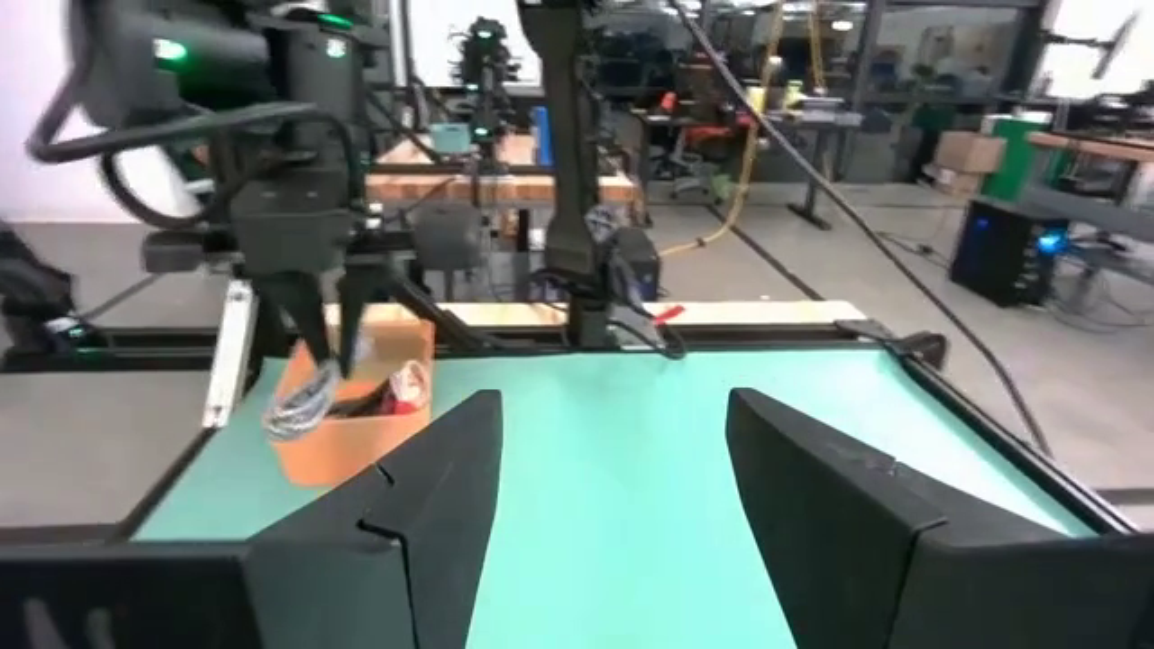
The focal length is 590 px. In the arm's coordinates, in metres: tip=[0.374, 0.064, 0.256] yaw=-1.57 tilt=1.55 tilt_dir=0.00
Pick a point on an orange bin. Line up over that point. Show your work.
Orange bin: at (347, 444)
Spot straight below the gripper: below the picture
Offset right in the picture ≈ -0.185 m
Offset up in the picture ≈ 0.293 m
Picture right, in the arm's axes = (cos(yaw), sin(yaw)) = (cos(-1.57), sin(-1.57)) = (0.001, -1.000)
Picture up, in the arm's axes = (-sin(yaw), cos(yaw)) = (1.000, 0.001)
Move = offset right · picture right + offset up · picture up = -0.185 · (0.001, -1.000) + 0.293 · (1.000, 0.001) = (0.293, 0.185) m
Target = tip + move = (0.374, 0.064) + (0.293, 0.185) = (0.667, 0.249) m
Length of the move = √(0.293² + 0.185²) = 0.347 m
Lined up before moving (within 0.02 m)? 0.347 ≥ 0.02, so no
